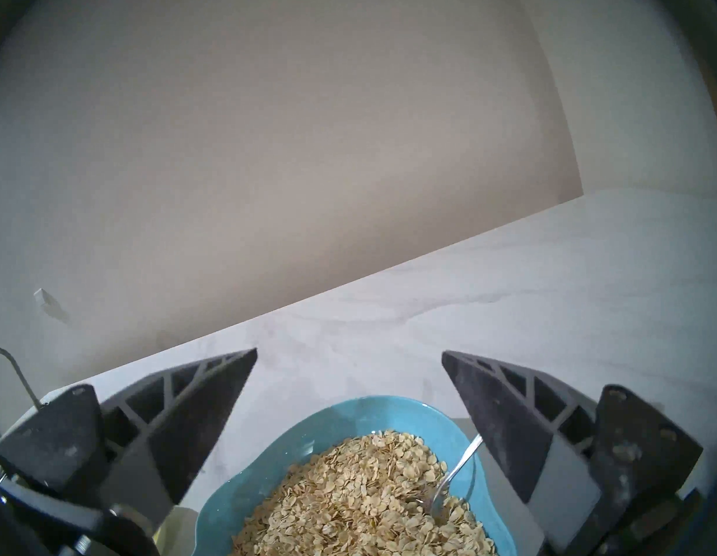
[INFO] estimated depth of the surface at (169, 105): 77.5 cm
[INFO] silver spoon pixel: (454, 474)
